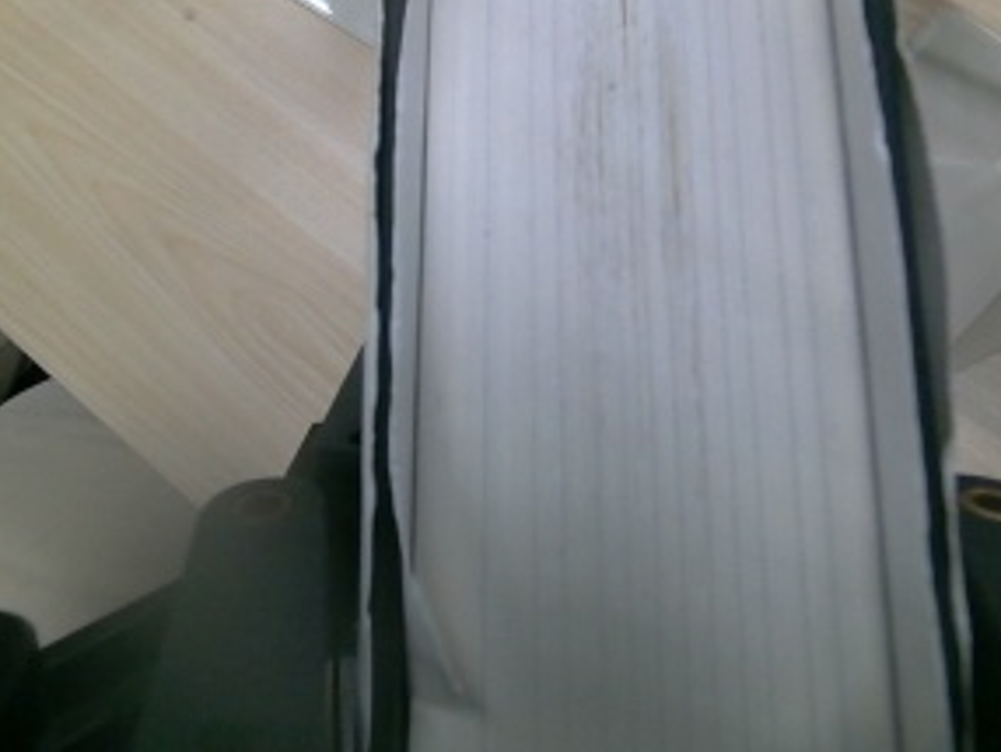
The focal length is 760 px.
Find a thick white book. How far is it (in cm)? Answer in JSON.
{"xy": [656, 487], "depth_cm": 6.5}
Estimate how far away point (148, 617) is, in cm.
6.8
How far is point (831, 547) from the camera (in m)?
0.063
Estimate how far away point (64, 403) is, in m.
0.441
